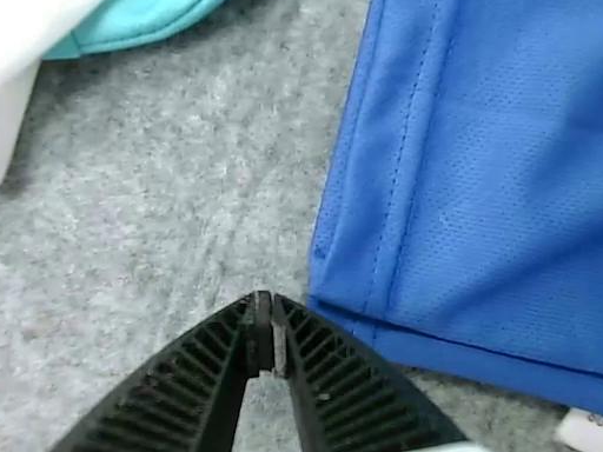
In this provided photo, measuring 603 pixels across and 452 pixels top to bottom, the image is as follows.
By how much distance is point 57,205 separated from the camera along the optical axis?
14.8cm

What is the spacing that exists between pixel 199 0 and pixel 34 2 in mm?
37

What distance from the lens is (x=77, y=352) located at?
14.8 cm

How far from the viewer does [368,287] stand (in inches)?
5.12

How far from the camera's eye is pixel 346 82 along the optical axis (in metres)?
0.142

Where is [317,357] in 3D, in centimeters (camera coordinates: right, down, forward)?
(0.3, 2.6, 10.5)

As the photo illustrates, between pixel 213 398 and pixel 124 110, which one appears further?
pixel 124 110

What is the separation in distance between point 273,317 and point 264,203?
0.036 metres

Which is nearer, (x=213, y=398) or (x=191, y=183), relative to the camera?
(x=213, y=398)

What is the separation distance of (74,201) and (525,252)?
0.118 m

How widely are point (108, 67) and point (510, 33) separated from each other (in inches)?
4.13

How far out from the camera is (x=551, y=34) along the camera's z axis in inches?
5.13

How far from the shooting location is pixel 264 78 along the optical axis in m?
0.144

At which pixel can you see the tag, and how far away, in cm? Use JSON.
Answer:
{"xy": [591, 429], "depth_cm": 13.5}

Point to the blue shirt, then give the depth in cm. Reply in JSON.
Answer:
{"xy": [518, 155], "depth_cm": 12.9}

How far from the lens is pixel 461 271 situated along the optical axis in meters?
0.129

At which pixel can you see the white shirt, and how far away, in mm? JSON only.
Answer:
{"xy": [12, 26], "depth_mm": 121}

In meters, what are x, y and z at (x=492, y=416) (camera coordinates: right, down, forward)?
(0.049, 0.049, 0.139)

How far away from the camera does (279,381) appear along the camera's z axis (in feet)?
0.471
